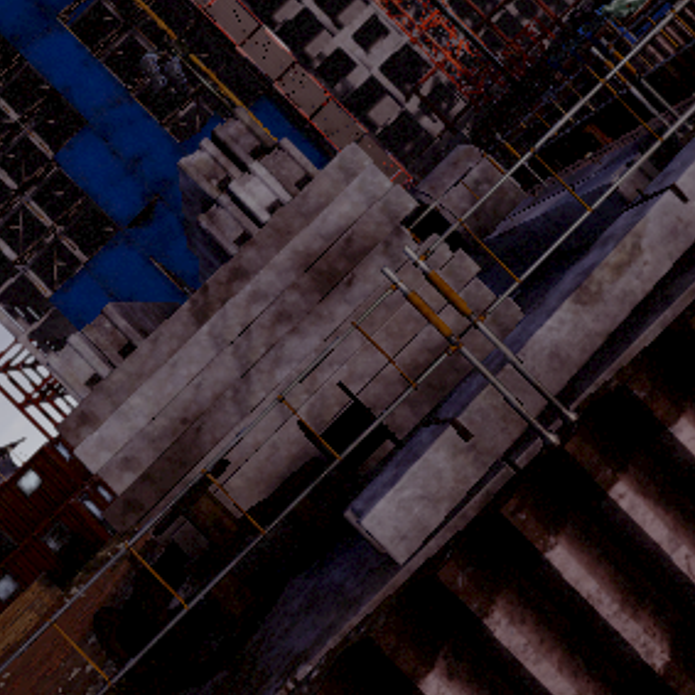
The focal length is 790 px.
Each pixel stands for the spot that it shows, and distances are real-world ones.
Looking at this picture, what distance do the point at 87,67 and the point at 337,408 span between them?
61098mm

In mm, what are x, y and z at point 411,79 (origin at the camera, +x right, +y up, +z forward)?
(5482, 23846, 68726)

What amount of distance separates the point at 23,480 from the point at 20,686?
19539mm

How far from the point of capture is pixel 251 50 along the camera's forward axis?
6044cm

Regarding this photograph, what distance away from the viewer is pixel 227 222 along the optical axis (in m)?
7.53

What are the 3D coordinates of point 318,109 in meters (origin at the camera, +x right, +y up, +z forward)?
(-2.56, 19.80, 63.69)

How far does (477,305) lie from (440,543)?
343 cm

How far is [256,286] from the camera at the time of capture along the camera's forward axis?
24.5ft

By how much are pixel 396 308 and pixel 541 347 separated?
2619mm

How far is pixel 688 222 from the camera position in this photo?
5621mm

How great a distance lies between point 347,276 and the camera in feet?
24.4

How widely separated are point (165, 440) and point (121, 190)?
57.4m

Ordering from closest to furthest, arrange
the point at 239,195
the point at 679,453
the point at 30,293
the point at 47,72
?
the point at 679,453, the point at 239,195, the point at 47,72, the point at 30,293

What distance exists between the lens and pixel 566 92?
1485 inches

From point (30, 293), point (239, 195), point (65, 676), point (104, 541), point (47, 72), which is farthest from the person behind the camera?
point (30, 293)

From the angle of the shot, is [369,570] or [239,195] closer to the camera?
[369,570]

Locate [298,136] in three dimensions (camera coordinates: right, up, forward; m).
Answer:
(-4.07, 17.10, 62.02)

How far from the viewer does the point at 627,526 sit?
4615 mm

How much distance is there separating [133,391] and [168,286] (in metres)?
55.5

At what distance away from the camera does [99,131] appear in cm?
6052

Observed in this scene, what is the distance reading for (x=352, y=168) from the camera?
25.0ft

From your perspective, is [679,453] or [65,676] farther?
[65,676]

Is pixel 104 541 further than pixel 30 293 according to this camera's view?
No
